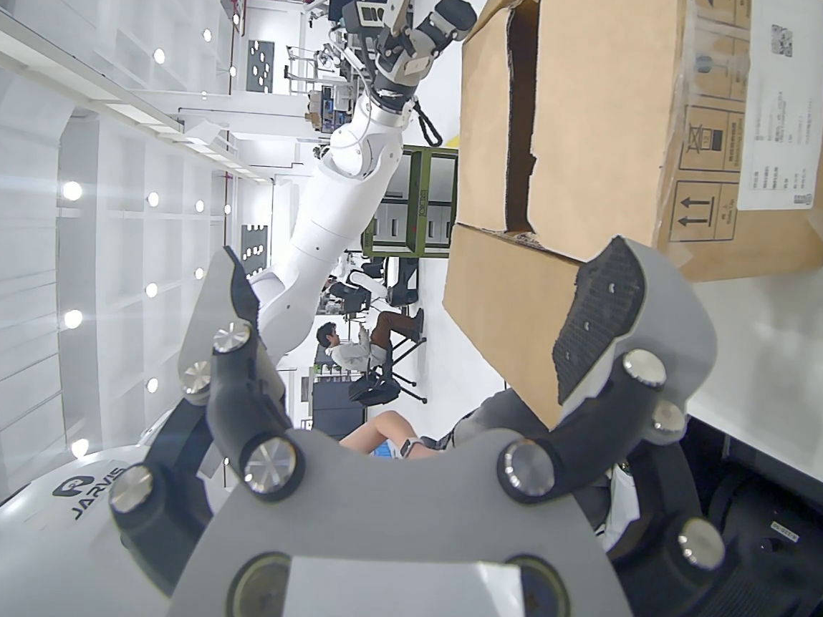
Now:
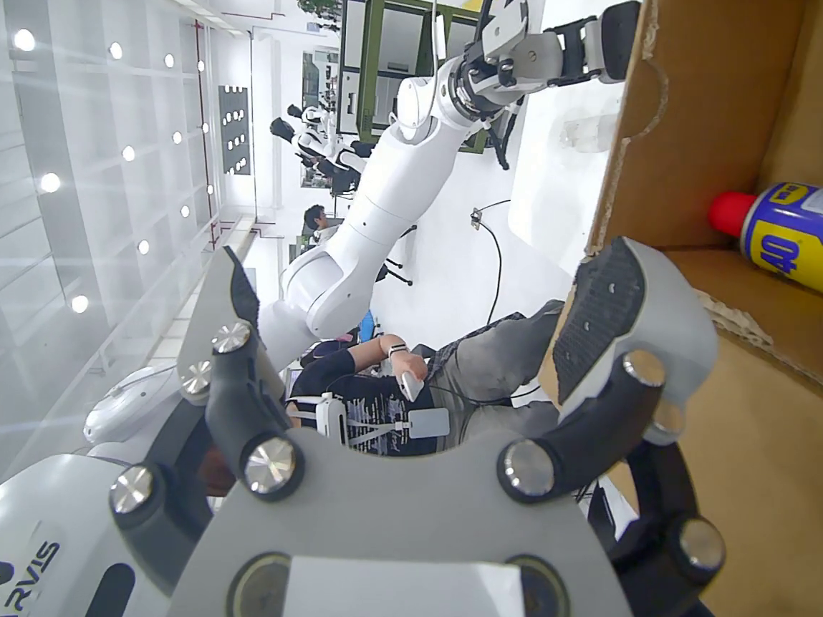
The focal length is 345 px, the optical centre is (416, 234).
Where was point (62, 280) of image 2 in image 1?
[67, 421]
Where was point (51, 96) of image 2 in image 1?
[90, 238]
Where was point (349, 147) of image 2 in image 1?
[359, 268]
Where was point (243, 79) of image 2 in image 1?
[264, 218]
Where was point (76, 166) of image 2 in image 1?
[101, 301]
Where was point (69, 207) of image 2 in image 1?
[87, 344]
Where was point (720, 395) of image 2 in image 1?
[506, 303]
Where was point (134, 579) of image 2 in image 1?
hidden
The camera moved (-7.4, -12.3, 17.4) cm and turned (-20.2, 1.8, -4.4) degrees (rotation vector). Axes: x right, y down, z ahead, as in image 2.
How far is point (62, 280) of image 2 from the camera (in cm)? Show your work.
Same point in image 1: (67, 421)
Lens distortion: too large to triangulate
Depth ~ 414.6 cm
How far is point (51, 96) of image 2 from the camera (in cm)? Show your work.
Same point in image 1: (90, 238)
Lens distortion: too large to triangulate
Depth ~ 355.5 cm
